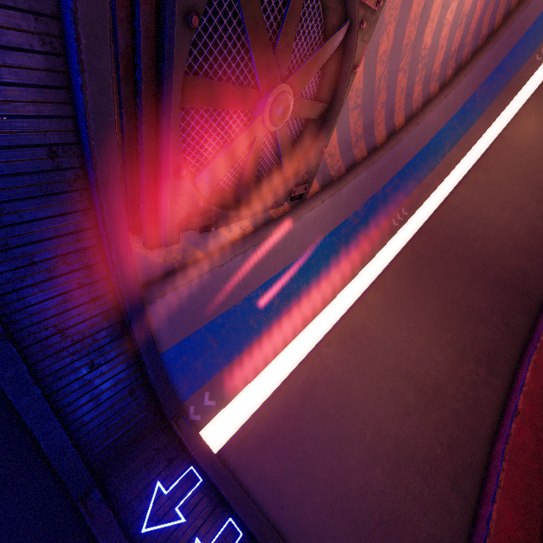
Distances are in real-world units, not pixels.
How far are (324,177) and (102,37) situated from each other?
9.15 m

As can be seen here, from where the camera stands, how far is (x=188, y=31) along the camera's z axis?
3580mm

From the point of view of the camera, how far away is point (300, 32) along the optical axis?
5.71 m

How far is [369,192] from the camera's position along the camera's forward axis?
13.5 m

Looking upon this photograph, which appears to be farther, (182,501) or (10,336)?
(182,501)

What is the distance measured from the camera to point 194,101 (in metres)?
4.64

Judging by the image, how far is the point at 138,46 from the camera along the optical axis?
360cm

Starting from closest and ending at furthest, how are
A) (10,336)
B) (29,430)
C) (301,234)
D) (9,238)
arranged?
1. (9,238)
2. (10,336)
3. (29,430)
4. (301,234)

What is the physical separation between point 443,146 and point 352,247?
9795 mm

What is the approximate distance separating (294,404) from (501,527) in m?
6.16

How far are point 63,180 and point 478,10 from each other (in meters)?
20.2

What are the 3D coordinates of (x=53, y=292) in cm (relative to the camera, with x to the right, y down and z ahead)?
(-383, 36, 489)

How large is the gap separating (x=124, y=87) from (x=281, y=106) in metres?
2.87

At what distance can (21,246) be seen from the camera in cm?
423

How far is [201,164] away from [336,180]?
7.64m

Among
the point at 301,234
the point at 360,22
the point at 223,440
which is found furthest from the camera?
the point at 301,234

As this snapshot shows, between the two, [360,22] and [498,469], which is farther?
[498,469]

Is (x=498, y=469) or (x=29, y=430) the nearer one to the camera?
(x=29, y=430)

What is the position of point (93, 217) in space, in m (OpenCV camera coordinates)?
(-3.09, -0.94, 4.85)

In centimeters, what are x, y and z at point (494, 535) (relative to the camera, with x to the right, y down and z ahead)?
(582, 687, 724)

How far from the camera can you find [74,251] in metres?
4.88

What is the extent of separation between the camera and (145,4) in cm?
334

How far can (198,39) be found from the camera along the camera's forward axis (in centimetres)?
437
